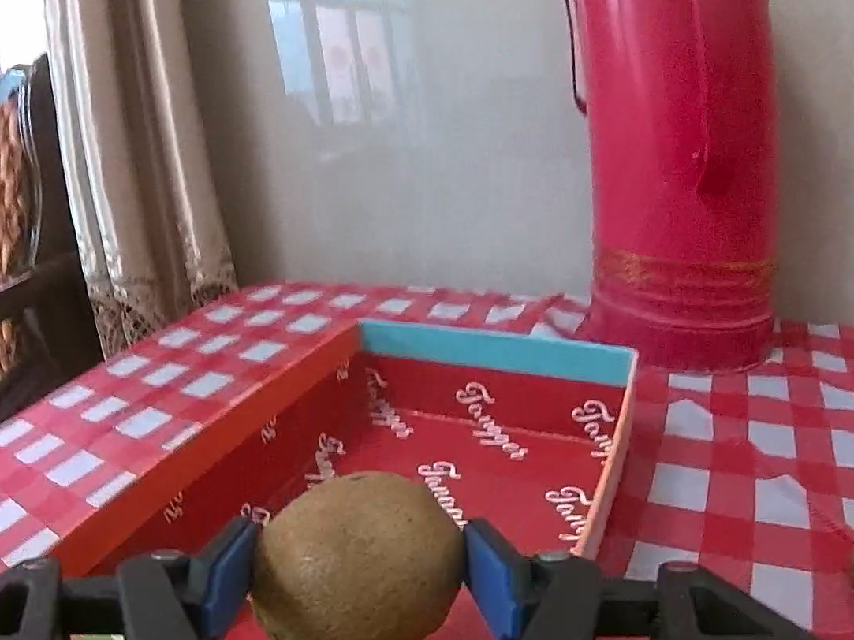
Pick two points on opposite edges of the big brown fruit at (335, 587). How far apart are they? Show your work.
True span: about 4.6 cm
Opposite edges: (270, 638), (440, 507)
Span in the image = sqrt((440 - 270)^2 + (638 - 507)^2) = 215 px
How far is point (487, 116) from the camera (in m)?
0.502
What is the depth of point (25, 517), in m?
0.306
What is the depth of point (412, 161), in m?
0.566
